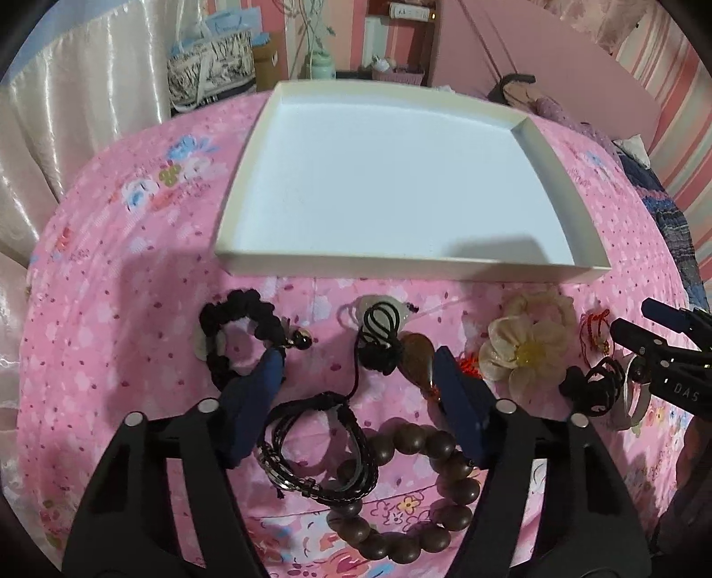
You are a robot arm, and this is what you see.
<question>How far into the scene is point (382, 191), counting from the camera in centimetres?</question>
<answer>22.1 centimeters</answer>
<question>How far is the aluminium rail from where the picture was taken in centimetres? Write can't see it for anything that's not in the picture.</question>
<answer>can't see it</answer>
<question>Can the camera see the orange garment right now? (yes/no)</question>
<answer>No</answer>
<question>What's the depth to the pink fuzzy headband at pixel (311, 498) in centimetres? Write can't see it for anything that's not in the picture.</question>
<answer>can't see it</answer>
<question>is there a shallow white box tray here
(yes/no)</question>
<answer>Yes</answer>
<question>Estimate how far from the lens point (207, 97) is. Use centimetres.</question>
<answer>47.5 centimeters</answer>
